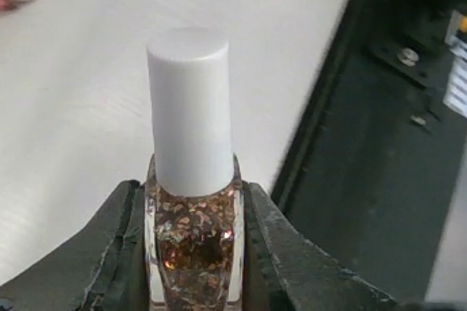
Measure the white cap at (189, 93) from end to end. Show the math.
Real size: about 3.4 cm
Opposite edges: (187, 28), (194, 194)
Apparent size = sqrt((194 - 187)^2 + (194 - 28)^2) = 166 px
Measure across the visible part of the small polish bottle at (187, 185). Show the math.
Real size: about 2.0 cm
Opposite edges: (146, 185), (241, 185)
Apparent size = 241 - 146 = 95 px
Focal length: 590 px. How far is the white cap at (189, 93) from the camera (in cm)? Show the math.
Distance from the camera = focal length * real size / apparent size = 590 * 3.4 / 166 = 12.1 cm
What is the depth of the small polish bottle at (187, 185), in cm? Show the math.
Distance from the camera = focal length * real size / apparent size = 590 * 2.0 / 95 = 12.4 cm
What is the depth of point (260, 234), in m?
0.109
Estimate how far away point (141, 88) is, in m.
0.419
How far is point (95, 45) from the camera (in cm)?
41.6
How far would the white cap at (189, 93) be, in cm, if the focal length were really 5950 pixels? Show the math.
Distance from the camera = focal length * real size / apparent size = 5950 * 3.4 / 166 = 121.9 cm
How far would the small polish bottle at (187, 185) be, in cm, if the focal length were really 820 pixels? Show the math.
Distance from the camera = focal length * real size / apparent size = 820 * 2.0 / 95 = 17.3 cm
